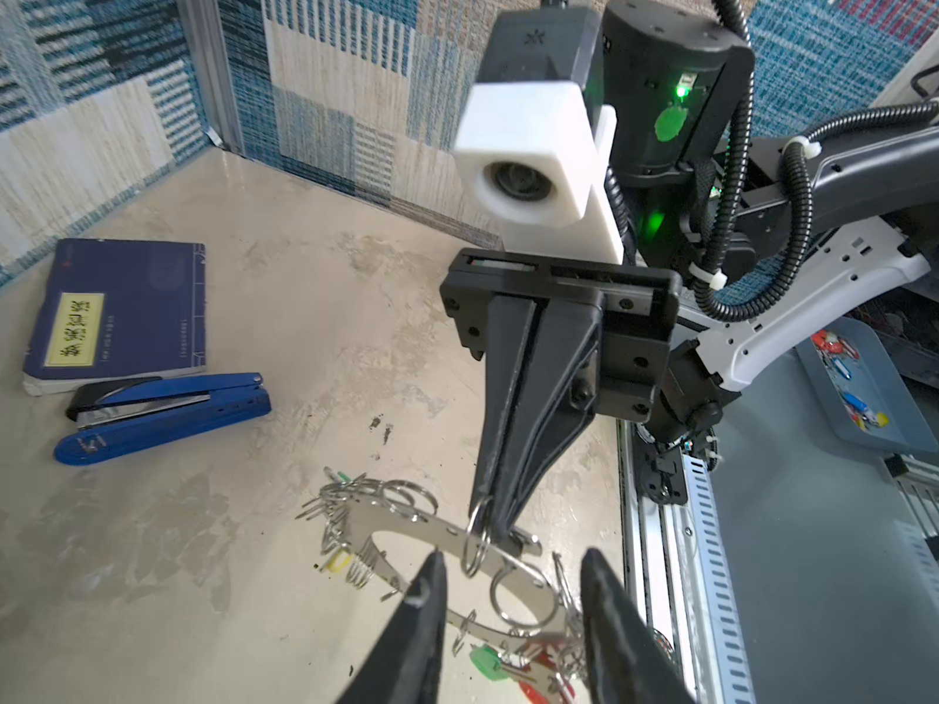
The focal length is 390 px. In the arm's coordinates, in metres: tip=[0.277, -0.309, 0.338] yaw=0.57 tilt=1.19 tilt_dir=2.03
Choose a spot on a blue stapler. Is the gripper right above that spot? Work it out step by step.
Blue stapler: at (161, 415)
Going straight down, the gripper lands at: (407, 665)
Gap right in the picture: about -0.249 m
Gap up in the picture: about 0.167 m
Picture right, in the arm's axes = (cos(yaw), sin(yaw)) = (cos(0.57), sin(0.57)) = (0.842, 0.540)
Picture up, in the arm's axes = (-sin(yaw), cos(yaw)) = (-0.540, 0.842)
Move = gap right * picture right + gap up * picture up = -0.249 * (0.842, 0.540) + 0.167 * (-0.540, 0.842) = (-0.300, 0.006) m
Goal = tip + move = (0.277, -0.309) + (-0.300, 0.006) = (-0.023, -0.303) m
Length of the move = sqrt((-0.300)^2 + 0.006^2) = 0.300 m
Lined up (within 0.02 m)? 0.300 >= 0.02, so no
